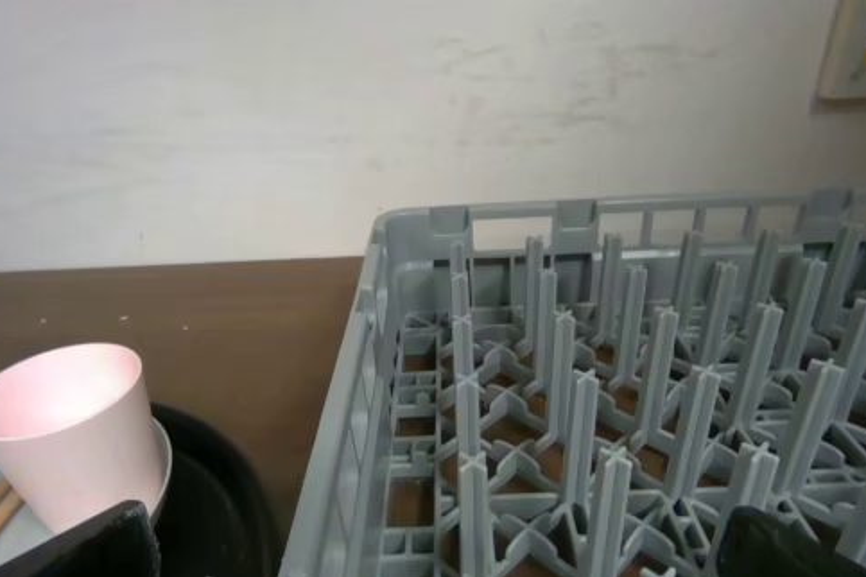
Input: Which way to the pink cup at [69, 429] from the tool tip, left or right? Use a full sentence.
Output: Measured against the claw, the pink cup at [69, 429] lies left.
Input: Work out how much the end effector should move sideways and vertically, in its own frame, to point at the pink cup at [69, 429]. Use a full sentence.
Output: To line the gripper up with the pink cup at [69, 429] in its own frame, it should move 16.2 cm left and 8.0 cm down.
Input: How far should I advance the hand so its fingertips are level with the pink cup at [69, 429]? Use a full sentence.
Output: Measured along the approach axis, the fingertips are short of the pink cup at [69, 429] by 14.2 cm.
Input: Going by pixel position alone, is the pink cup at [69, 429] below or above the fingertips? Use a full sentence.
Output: In the shot, the pink cup at [69, 429] is above the fingertips.
